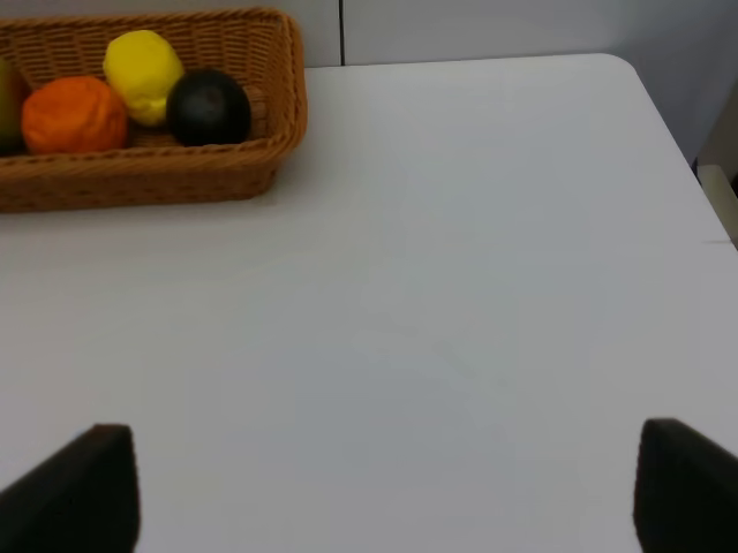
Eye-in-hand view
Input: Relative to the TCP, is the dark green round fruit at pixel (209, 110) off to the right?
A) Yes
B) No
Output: B
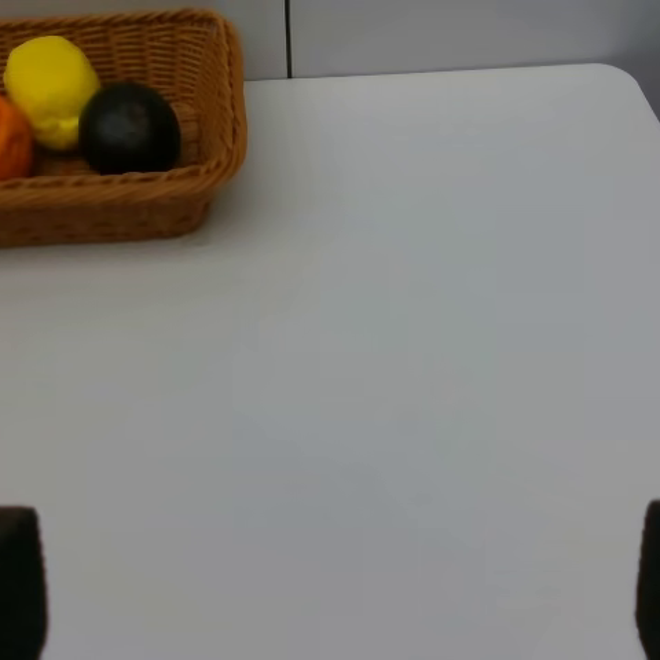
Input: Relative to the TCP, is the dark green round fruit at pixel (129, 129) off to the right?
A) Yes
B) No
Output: B
